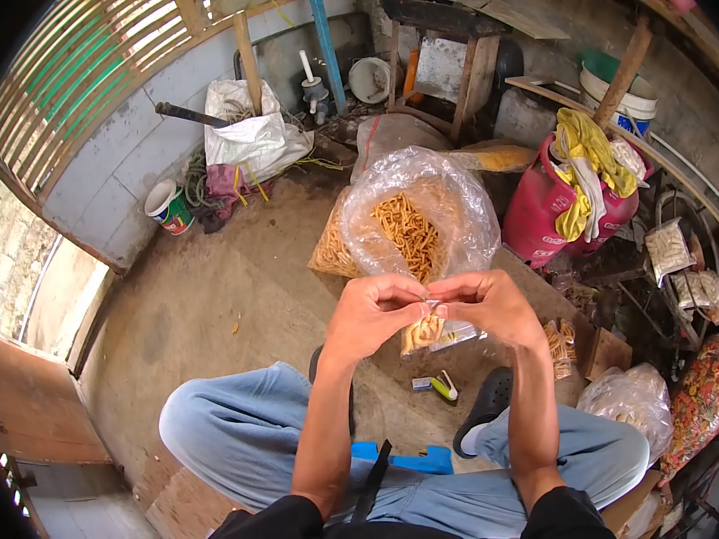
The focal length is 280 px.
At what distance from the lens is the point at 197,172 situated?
0.916 metres

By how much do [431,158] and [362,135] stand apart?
401 millimetres

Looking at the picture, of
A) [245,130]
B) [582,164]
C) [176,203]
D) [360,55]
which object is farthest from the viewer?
[360,55]

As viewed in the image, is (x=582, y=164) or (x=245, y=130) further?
(x=245, y=130)

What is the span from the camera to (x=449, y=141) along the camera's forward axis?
35.49 inches

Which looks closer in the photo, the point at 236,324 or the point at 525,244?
the point at 525,244

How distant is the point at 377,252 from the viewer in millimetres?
592

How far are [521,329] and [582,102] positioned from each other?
0.902 metres

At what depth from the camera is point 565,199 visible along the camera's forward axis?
46.3 cm

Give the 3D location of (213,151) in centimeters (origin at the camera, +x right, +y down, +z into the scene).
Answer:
(-57.1, -46.2, 89.1)

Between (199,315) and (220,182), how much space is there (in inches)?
19.56

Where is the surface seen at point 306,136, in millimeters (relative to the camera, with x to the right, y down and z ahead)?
(-239, -592, 1109)

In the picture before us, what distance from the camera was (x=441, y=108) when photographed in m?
1.323

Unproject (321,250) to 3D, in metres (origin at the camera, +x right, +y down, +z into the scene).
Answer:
(-0.109, -0.054, 0.787)

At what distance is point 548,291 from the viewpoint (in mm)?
734

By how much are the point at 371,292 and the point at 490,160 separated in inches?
23.35

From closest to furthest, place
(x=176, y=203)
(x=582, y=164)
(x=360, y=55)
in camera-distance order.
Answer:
1. (x=582, y=164)
2. (x=176, y=203)
3. (x=360, y=55)

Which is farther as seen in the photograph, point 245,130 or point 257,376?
point 245,130

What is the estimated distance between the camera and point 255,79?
79.8cm

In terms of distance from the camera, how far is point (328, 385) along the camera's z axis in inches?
10.96

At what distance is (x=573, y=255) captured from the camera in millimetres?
773

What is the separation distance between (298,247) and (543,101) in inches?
43.26

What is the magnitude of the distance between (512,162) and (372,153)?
0.445m
